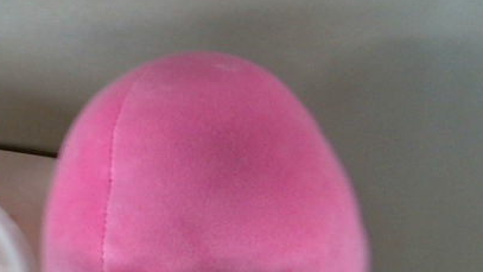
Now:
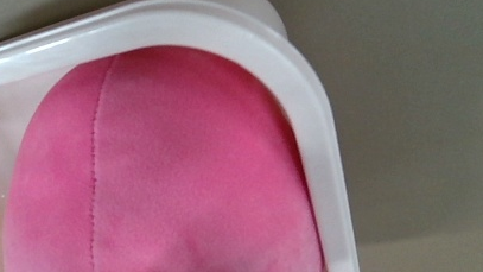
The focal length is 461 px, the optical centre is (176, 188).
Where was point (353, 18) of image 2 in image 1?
hidden
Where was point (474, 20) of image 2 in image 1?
hidden
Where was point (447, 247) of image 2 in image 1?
out of view
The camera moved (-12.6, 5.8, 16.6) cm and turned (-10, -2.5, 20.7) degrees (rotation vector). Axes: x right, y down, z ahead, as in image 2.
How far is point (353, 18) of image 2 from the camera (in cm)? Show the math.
Same point in image 1: hidden, so can't triangulate
Depth by eye ≈ 26.7 cm
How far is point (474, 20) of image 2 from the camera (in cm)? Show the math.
Same point in image 1: hidden, so can't triangulate
Depth by eye ≈ 25.5 cm
